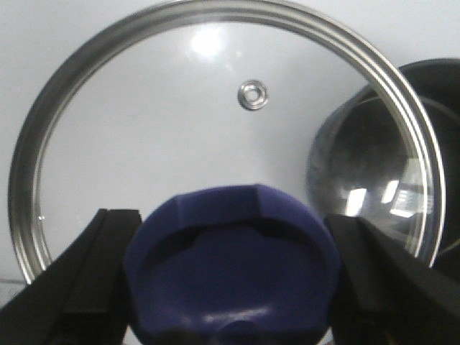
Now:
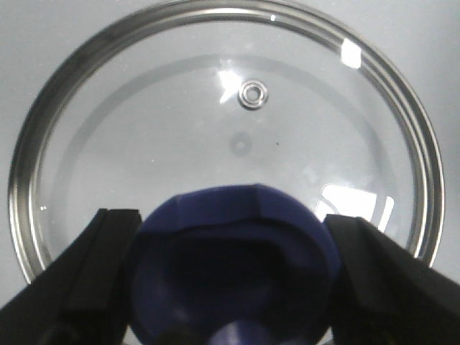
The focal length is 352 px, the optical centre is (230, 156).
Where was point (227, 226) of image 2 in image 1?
moved
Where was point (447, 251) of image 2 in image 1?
hidden
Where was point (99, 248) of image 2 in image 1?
on the gripper
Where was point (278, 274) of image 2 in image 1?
moved
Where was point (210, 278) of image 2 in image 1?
moved
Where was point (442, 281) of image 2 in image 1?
on the gripper
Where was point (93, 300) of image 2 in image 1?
on the gripper
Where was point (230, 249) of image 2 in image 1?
moved
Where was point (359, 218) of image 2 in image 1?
on the gripper
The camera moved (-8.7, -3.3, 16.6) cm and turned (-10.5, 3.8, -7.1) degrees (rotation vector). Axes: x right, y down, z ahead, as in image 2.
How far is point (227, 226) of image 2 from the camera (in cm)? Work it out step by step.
Same point in image 1: it moved, so can't triangulate
Estimated depth ≈ 8.4 cm
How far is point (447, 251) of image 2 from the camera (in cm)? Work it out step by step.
Same point in image 1: hidden, so can't triangulate
Estimated depth ≈ 16.7 cm
